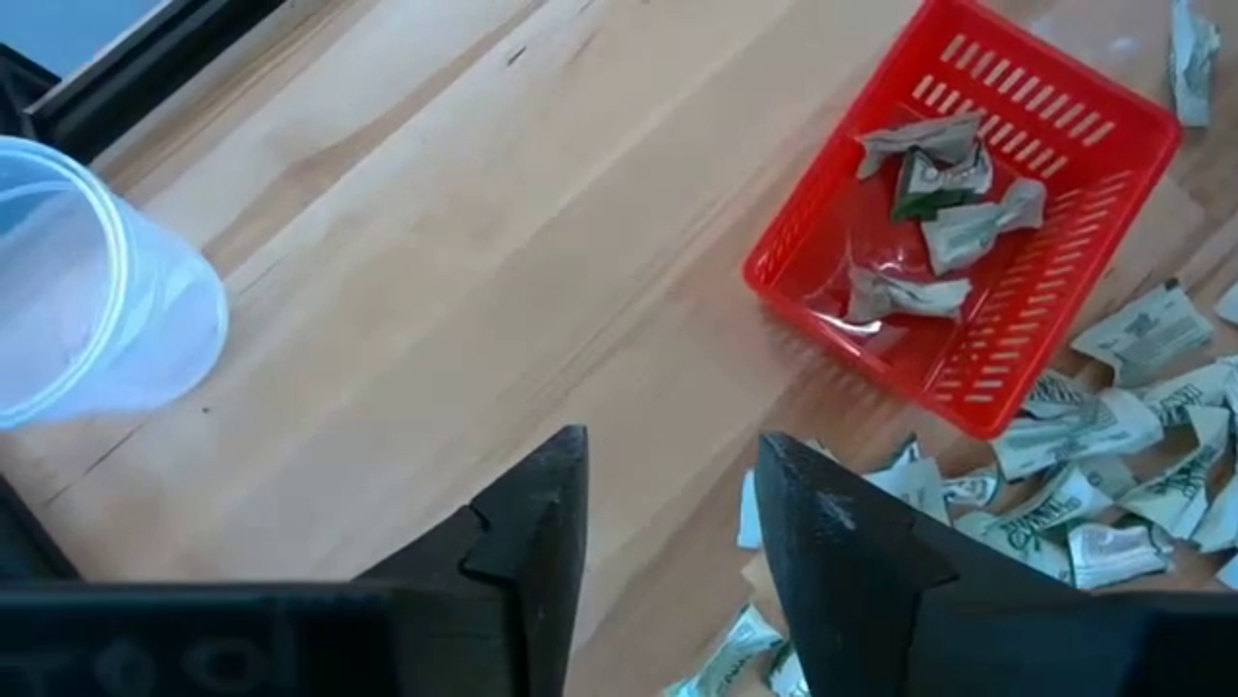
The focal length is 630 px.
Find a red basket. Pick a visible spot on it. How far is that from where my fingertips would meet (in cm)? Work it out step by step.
Where the fingertips would meet: at (682, 464), depth ≈ 11.0 cm
Red basket: at (1076, 134), depth ≈ 27.1 cm
Forward = object depth − fingertip depth = 27.1 − 11.0 = 16.1 cm
Right of the fingertips ≈ 18.8 cm
Down from the fingertips ≈ -11.5 cm
Distance = √(forward² + right² + down²) = √(16.1² + 18.8² + (-11.5)²) = 27.3 cm
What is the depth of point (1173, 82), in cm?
30.6
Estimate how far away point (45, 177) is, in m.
0.240
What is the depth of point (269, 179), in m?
0.308
